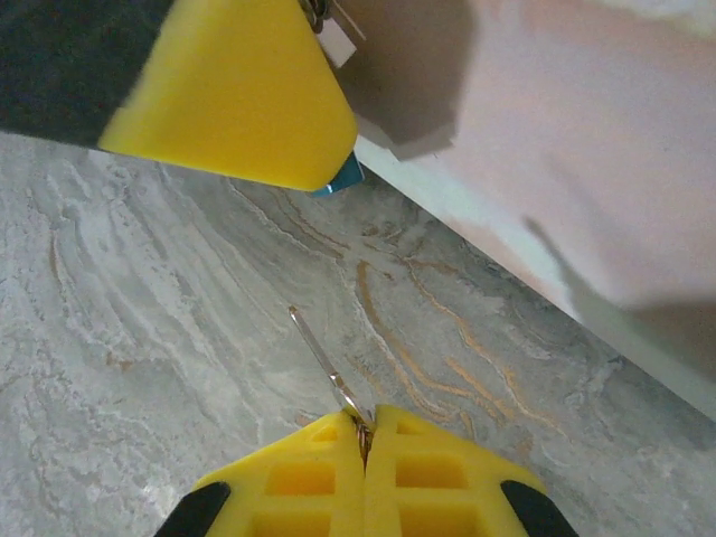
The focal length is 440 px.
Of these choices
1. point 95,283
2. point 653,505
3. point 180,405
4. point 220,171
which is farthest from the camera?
point 95,283

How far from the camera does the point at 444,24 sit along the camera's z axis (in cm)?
6.6

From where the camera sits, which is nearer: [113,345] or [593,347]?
[593,347]

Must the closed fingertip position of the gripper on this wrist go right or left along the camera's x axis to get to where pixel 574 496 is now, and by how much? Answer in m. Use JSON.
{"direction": "right", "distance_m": 0.049}

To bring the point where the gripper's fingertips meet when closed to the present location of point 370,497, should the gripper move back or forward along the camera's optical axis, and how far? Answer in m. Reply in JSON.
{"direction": "back", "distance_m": 0.033}

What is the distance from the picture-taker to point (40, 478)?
138 millimetres

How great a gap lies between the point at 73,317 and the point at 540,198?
0.537 feet

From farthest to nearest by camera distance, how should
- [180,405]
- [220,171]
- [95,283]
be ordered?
1. [95,283]
2. [180,405]
3. [220,171]

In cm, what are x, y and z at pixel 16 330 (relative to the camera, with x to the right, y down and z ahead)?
(-13.1, 2.3, 16.5)

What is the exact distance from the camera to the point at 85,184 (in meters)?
0.19

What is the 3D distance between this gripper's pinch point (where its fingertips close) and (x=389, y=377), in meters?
0.03

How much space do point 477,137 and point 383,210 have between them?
64 millimetres

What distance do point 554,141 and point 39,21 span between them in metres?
0.07

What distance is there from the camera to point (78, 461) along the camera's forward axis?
136 mm

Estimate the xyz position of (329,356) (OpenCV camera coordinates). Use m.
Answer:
(-0.009, 0.026, 0.129)

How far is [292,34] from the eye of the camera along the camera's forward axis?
0.209 ft

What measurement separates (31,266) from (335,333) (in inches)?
5.33

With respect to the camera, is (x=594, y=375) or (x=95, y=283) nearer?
(x=594, y=375)

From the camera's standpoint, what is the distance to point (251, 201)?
0.16 meters

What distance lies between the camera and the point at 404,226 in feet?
0.46

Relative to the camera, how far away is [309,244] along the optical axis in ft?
0.48

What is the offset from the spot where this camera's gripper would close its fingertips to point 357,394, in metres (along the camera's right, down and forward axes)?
(-0.002, 0.000, 0.029)

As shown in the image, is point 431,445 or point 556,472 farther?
point 556,472

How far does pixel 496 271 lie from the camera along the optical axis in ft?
0.41

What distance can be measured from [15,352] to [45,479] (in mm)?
51

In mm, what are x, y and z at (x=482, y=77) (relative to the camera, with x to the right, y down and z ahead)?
(19, -30, 69)
